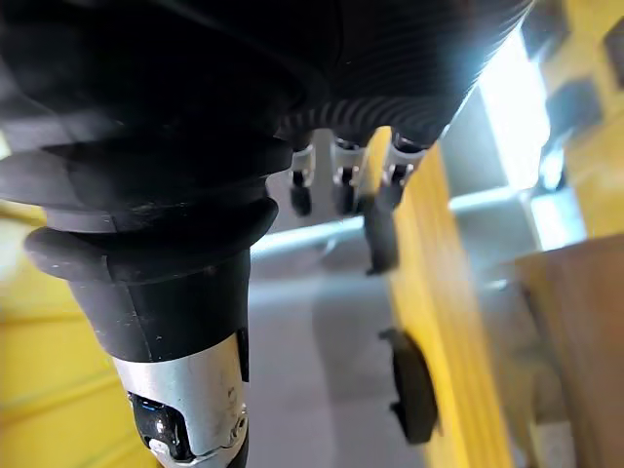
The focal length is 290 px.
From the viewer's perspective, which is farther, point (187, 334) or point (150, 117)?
point (187, 334)

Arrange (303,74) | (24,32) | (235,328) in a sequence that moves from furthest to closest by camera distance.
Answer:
(235,328) → (303,74) → (24,32)

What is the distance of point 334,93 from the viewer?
0.082m

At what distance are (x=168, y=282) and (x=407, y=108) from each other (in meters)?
0.089

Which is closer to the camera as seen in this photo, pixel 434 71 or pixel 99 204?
pixel 99 204

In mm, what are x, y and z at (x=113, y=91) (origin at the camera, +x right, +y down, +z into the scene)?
(-29, -23, 44)

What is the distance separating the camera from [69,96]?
4.3 centimetres

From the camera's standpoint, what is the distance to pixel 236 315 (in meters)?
0.091

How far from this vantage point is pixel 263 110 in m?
0.063

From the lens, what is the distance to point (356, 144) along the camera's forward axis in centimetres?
15.2

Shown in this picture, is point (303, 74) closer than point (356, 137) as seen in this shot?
Yes

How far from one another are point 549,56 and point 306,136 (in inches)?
30.57

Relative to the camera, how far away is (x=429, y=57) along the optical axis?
0.075 meters

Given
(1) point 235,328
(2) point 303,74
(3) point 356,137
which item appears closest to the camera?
(2) point 303,74

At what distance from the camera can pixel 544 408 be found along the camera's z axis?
47.3 centimetres

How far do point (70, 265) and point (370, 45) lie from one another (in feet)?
0.266

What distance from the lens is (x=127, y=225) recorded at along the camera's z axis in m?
0.060

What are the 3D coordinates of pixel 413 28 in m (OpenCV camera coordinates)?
(0.025, -0.049, 0.066)

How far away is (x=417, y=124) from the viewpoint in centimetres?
10.7

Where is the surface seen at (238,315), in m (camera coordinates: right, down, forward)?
(-0.021, 0.022, 0.092)

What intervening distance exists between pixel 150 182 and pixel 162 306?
0.113 feet

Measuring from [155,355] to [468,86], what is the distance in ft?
0.390

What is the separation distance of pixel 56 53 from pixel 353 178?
15.0 centimetres
